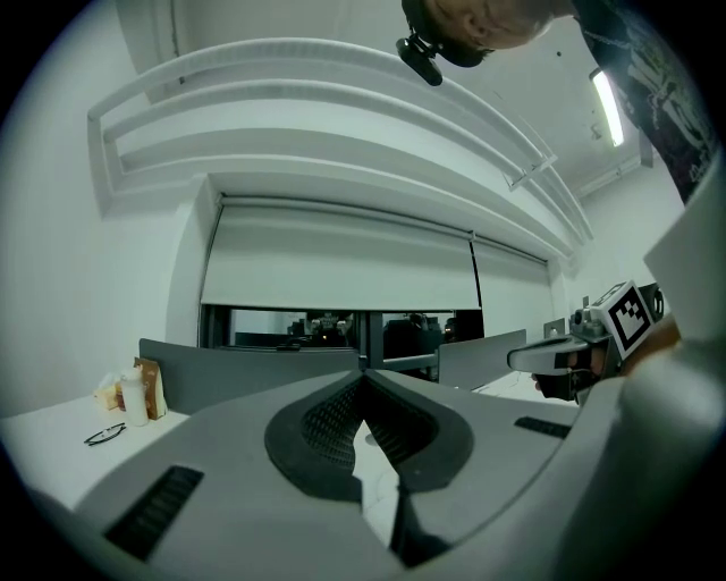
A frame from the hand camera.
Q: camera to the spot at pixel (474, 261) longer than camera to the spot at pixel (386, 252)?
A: Yes.
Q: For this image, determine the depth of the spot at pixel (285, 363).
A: About 471 mm.
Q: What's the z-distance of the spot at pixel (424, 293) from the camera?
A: About 998 mm.
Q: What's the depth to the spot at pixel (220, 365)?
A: About 413 mm.
